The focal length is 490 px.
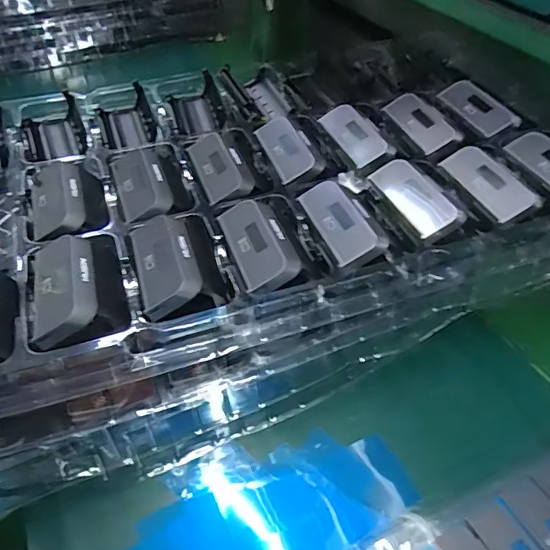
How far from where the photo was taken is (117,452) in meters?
0.297

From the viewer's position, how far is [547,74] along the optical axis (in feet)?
2.975

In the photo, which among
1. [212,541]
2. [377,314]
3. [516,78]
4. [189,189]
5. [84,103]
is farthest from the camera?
[516,78]

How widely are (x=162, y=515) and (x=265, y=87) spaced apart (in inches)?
14.63

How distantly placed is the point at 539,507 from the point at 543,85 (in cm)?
87.3

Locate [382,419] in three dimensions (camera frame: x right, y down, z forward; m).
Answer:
(0.076, 0.102, 0.343)

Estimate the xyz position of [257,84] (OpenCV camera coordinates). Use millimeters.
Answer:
(-16, -182, 465)

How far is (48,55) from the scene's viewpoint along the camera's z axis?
0.729 meters

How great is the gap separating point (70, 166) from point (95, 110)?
9.6 cm

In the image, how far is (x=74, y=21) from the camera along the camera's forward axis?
718mm

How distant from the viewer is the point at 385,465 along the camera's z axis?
0.316 metres

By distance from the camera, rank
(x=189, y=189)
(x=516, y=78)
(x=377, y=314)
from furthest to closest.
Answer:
1. (x=516, y=78)
2. (x=189, y=189)
3. (x=377, y=314)

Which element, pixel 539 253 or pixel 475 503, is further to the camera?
pixel 539 253

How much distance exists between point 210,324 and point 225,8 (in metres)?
0.690

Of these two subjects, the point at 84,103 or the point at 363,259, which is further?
the point at 84,103

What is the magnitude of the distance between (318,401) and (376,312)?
0.079 metres

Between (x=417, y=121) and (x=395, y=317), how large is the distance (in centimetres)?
18.0

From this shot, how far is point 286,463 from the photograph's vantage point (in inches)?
12.49

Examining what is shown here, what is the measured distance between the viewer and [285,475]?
311 millimetres

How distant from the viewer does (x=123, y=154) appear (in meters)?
0.380

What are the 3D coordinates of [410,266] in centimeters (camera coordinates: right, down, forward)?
(8.5, -0.5, 30.7)

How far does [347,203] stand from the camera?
32.0 cm

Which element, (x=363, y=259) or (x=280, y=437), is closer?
(x=363, y=259)
